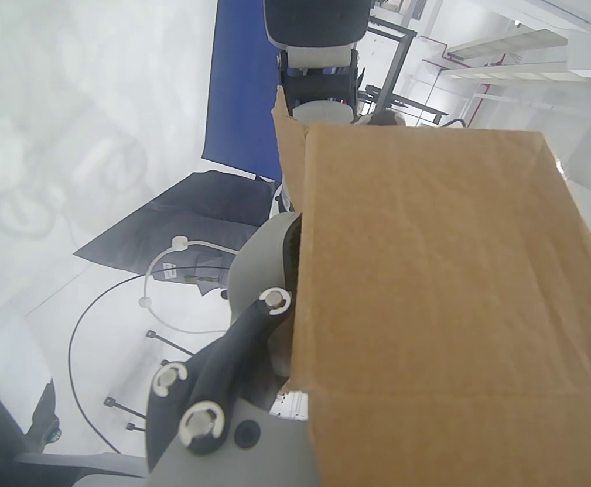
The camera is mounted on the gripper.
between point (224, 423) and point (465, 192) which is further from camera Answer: point (465, 192)
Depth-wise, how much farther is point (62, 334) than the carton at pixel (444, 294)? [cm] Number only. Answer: 118.3
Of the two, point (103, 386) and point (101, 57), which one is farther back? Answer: point (103, 386)
